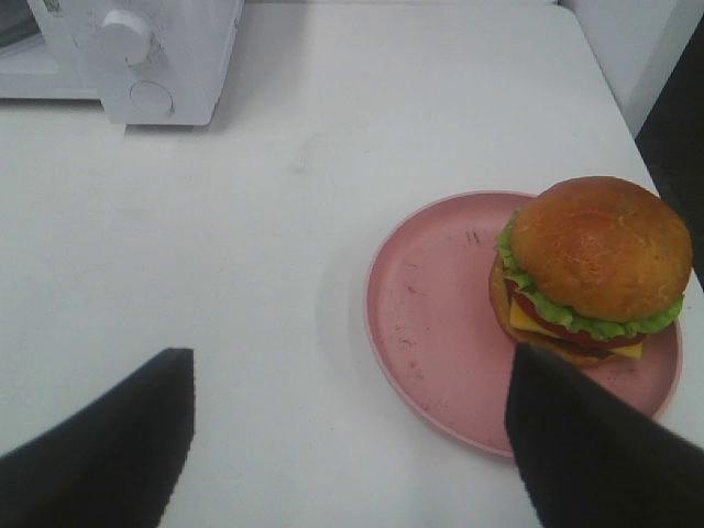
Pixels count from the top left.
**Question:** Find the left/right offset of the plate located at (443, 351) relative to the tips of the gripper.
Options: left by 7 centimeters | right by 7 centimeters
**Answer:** right by 7 centimeters

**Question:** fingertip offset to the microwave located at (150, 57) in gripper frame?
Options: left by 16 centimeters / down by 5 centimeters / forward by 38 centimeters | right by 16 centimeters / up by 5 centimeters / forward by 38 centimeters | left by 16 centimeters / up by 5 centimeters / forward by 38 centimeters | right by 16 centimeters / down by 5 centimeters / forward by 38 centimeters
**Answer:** left by 16 centimeters / up by 5 centimeters / forward by 38 centimeters

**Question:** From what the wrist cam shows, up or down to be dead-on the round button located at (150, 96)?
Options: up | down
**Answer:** up

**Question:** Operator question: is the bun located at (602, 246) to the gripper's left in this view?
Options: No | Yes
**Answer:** No

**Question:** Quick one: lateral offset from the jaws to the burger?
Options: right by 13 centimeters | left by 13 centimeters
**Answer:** right by 13 centimeters

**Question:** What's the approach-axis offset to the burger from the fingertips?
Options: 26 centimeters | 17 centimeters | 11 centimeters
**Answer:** 17 centimeters

